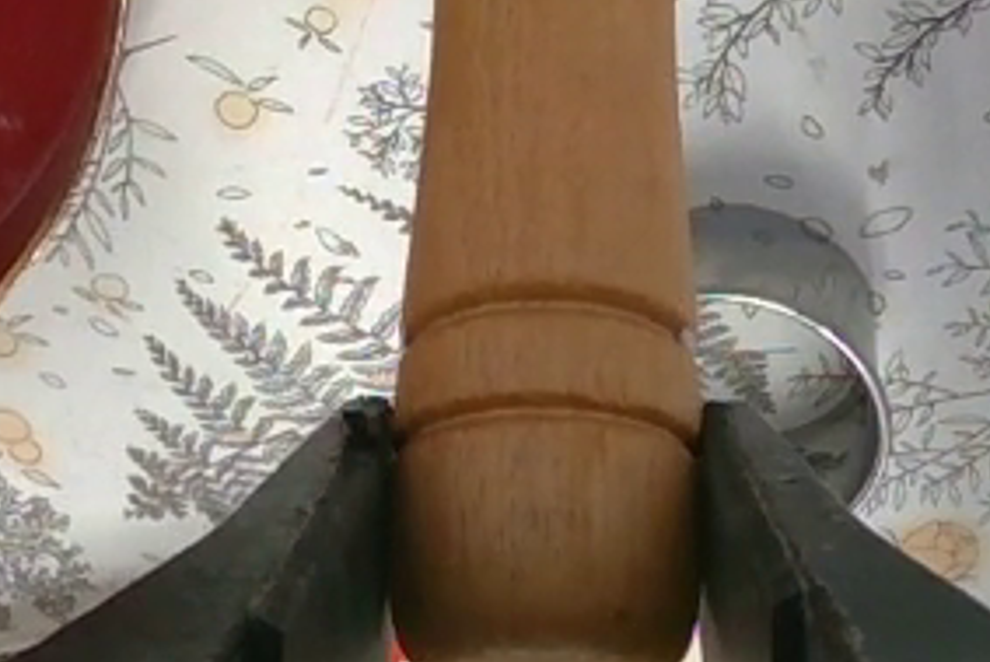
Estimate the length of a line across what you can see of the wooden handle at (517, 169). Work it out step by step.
True size: about 2.4 cm
Edge pixels: (421, 169), (680, 169)
Size in the image = 680 - 421 = 259 px
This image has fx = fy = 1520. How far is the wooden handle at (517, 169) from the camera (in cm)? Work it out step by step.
Distance from the camera = focal length * true size / size in the image = 1520 * 2.4 / 259 = 14.1 cm
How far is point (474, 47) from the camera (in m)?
0.145
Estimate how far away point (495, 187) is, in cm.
13.8
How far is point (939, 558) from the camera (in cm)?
32.6
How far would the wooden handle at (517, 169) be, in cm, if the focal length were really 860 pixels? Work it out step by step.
Distance from the camera = focal length * true size / size in the image = 860 * 2.4 / 259 = 8.0 cm
